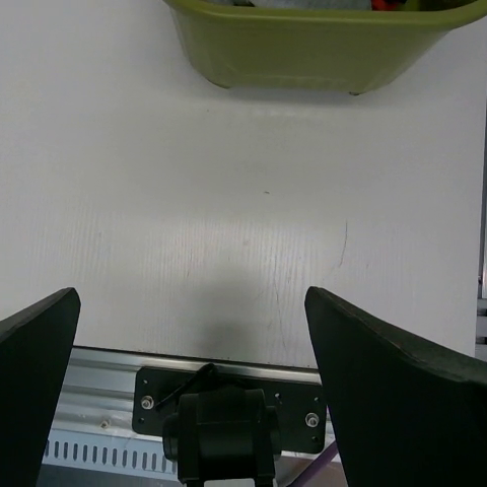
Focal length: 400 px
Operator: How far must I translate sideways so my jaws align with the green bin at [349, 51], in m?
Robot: Around 0.129 metres right.
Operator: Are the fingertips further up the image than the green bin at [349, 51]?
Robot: No.
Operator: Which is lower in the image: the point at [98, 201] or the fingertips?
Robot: In the image, the fingertips appear lower than the point at [98, 201].
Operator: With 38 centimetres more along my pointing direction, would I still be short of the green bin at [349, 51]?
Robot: no
